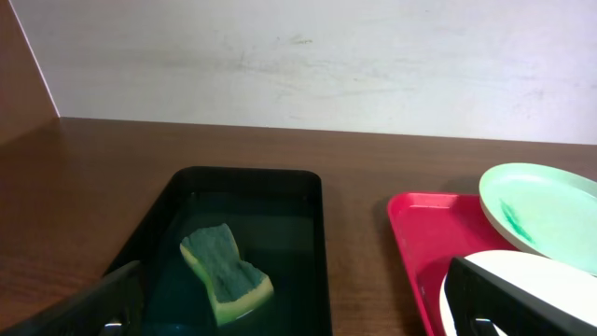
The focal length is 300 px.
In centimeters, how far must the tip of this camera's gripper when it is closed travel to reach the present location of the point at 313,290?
20.8

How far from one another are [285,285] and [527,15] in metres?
0.56

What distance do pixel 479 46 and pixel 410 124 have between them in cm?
17.3

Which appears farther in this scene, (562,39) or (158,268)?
(562,39)

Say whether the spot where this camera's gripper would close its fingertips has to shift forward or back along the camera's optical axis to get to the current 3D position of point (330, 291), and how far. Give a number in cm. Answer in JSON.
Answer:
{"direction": "forward", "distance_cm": 19.1}

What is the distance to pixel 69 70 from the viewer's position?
1.878ft

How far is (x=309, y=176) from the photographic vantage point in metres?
0.40

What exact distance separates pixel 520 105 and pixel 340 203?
42.8cm

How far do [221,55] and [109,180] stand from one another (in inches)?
11.07

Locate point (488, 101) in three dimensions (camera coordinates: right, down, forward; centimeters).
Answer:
(35.4, -12.6, 56.4)

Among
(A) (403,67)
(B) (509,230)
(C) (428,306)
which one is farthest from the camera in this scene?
(A) (403,67)

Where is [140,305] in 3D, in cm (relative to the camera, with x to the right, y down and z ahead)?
(-4.8, 4.2, 9.1)

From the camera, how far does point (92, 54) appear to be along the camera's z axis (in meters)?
0.56

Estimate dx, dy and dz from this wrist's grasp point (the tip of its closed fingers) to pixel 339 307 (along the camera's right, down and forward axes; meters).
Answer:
(0.036, 0.091, 0.176)

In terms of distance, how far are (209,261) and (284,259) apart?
0.259ft

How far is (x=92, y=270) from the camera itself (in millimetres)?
299

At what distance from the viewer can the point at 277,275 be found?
0.984ft

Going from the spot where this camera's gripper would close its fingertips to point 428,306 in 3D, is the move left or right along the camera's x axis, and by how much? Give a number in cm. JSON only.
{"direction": "right", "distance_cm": 11.9}

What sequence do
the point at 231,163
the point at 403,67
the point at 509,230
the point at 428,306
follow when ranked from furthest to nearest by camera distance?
the point at 403,67 > the point at 231,163 > the point at 509,230 > the point at 428,306

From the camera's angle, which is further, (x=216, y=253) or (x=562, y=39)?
(x=562, y=39)

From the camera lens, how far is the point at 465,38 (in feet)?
1.68

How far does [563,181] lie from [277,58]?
47.6 centimetres

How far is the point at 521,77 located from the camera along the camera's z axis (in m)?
0.54

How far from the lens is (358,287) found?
29.2cm

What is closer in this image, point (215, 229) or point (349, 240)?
point (215, 229)

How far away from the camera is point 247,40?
530mm

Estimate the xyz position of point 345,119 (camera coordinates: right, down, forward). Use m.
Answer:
(0.090, -0.097, 0.596)
